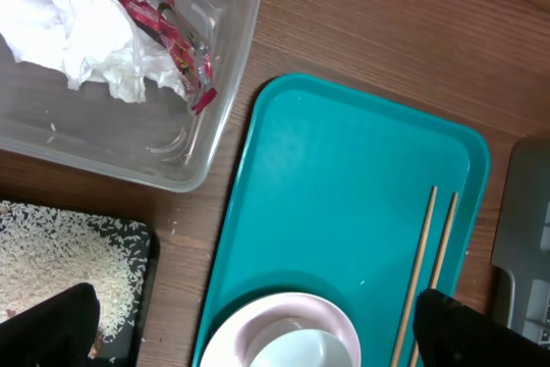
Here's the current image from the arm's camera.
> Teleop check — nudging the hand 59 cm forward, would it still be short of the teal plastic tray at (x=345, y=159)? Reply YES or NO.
NO.
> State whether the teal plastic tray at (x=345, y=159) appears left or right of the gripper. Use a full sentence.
Compared with the jaws, the teal plastic tray at (x=345, y=159) is off to the right.
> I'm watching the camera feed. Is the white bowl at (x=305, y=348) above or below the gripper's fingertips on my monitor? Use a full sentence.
The white bowl at (x=305, y=348) appears below the gripper's fingertips in the image.
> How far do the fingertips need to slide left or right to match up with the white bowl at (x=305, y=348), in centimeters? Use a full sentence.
The side offset from the fingertips to the white bowl at (x=305, y=348) works out to 5.6 cm to the right.
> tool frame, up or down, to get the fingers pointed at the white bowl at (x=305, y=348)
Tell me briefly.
It's down.
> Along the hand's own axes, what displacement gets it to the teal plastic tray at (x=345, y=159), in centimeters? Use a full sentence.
It's 10.0 cm to the right, 6.7 cm down and 27.9 cm forward in the gripper's frame.
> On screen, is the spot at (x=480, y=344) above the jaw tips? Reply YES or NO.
NO.
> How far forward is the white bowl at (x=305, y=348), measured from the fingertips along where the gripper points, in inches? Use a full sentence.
The forward offset of the white bowl at (x=305, y=348) from the gripper's fingertips along the tool axis is 7.5 in.
